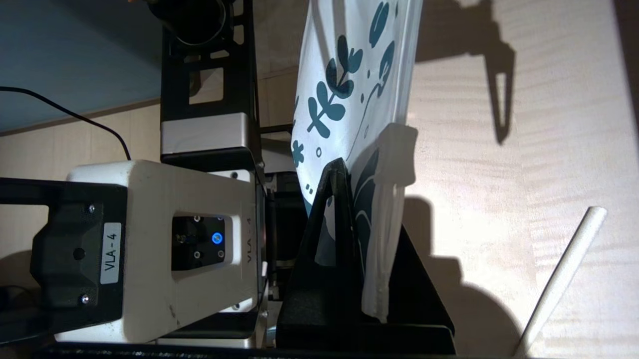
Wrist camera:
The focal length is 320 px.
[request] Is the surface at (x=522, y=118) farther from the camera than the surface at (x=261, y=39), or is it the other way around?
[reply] The surface at (x=261, y=39).
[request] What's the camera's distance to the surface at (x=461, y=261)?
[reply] 255 mm.
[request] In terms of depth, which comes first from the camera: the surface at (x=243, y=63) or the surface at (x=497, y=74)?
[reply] The surface at (x=497, y=74).
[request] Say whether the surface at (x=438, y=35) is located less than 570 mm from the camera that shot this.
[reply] Yes.
